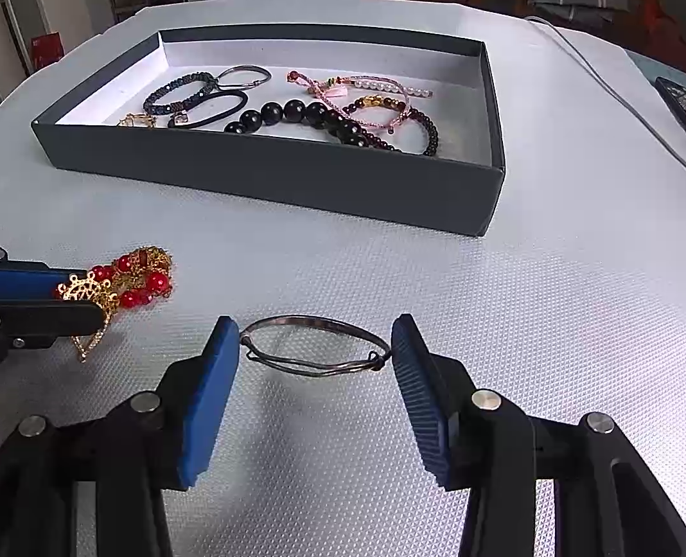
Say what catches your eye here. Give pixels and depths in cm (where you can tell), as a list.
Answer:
- tray (252, 175): 18.4 cm
- thin metal bangle (313, 345)

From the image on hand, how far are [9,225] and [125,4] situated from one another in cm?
256.7

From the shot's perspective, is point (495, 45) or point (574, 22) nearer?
point (495, 45)

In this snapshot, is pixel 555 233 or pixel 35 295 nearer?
pixel 35 295

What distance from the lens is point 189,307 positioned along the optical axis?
0.159m

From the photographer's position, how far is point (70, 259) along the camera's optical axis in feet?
0.574

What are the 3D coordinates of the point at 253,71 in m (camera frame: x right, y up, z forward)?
(-0.074, 0.172, 0.292)

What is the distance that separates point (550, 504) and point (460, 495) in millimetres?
35

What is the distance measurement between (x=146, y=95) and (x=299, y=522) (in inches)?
13.01

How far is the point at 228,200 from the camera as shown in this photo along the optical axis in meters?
0.200

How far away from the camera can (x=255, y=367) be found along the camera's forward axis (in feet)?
0.471

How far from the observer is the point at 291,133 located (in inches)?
9.11

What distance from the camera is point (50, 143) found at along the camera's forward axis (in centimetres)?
20.4

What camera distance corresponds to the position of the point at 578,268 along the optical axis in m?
0.169

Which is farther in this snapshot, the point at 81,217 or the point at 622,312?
the point at 81,217

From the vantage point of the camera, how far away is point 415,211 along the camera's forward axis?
17.7 centimetres

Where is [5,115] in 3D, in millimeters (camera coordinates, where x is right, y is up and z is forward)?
(-390, 177, 303)

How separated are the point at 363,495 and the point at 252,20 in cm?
50.2
